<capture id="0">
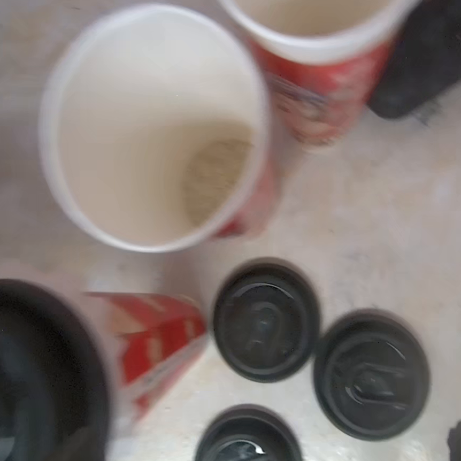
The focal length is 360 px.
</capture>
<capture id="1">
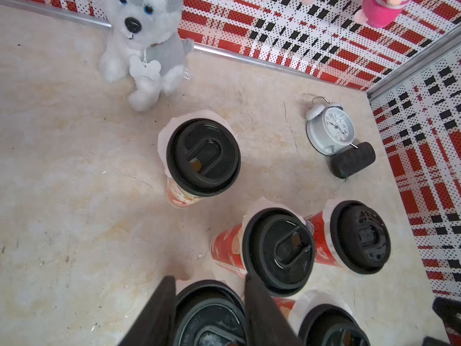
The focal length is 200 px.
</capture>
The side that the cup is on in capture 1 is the right.
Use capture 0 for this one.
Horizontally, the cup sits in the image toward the left.
